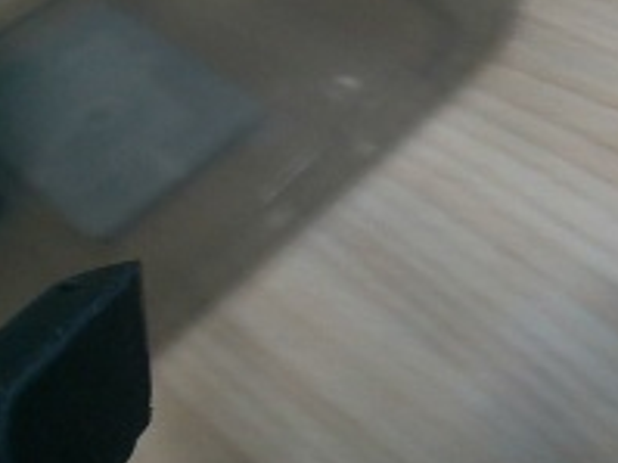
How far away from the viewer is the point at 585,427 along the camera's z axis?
114 millimetres

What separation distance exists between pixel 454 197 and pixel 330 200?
0.027 m

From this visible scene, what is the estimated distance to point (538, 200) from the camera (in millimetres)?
143

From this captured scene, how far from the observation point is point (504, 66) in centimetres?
16.8

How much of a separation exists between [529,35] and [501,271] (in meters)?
0.073

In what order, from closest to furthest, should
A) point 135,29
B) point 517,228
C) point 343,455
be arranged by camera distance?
point 343,455 → point 517,228 → point 135,29

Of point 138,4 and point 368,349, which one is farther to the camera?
point 138,4

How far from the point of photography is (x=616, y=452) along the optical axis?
0.362 feet

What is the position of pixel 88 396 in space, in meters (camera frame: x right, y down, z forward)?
(-0.025, 0.019, 0.076)

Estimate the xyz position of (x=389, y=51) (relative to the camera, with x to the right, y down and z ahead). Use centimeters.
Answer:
(2.1, -4.6, 17.6)

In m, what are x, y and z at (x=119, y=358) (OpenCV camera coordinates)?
(-0.023, 0.016, 0.083)

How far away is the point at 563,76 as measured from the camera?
16.3 cm

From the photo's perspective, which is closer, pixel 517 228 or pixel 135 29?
pixel 517 228

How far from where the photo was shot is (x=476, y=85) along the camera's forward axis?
165mm

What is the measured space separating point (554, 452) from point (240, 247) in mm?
75

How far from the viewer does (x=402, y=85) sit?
168 millimetres

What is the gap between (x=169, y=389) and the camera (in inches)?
5.05

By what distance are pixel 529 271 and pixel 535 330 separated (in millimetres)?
13

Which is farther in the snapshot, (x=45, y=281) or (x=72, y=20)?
(x=72, y=20)

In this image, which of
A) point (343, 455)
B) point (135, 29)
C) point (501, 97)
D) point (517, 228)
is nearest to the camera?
point (343, 455)

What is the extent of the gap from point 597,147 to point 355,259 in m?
0.061

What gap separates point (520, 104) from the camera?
0.160 meters

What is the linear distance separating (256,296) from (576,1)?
118 millimetres
